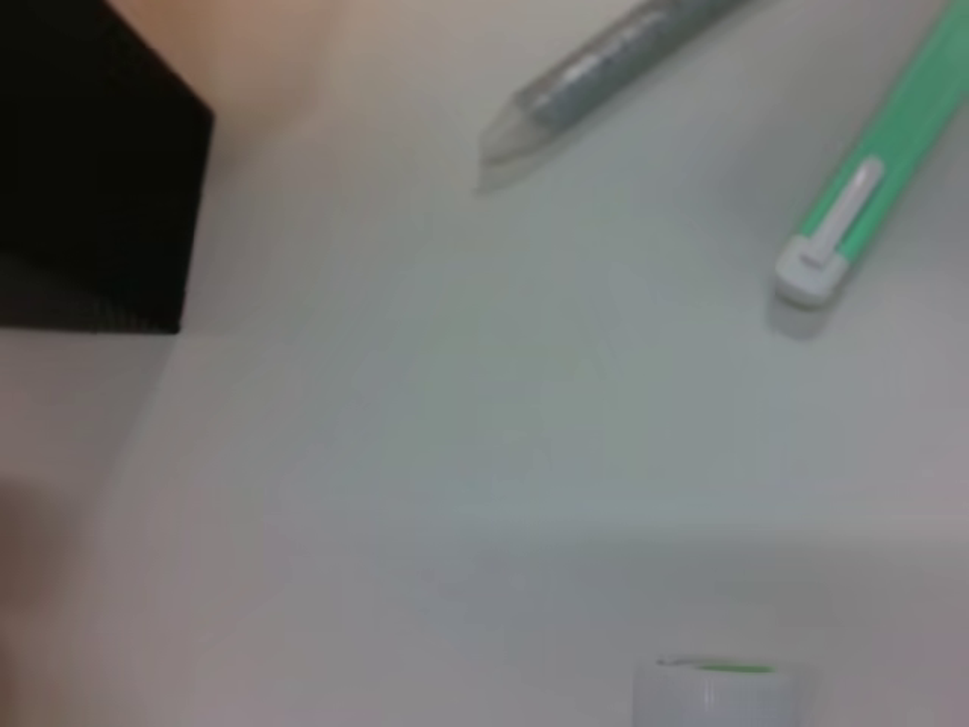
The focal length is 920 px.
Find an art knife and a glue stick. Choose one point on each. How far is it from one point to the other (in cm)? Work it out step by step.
Art knife: at (878, 182), depth ≈ 22.9 cm
Glue stick: at (718, 697), depth ≈ 21.5 cm
Gap in the image plane ≈ 12.9 cm
Depth gap = 22.9 - 21.5 = 1.4 cm
Total distance = √(gap in the image plane² + depth gap²) = √(12.9² + 1.4²) = 13.0 cm
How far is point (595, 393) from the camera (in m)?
0.24
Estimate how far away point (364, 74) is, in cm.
28.1
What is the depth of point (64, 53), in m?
0.21
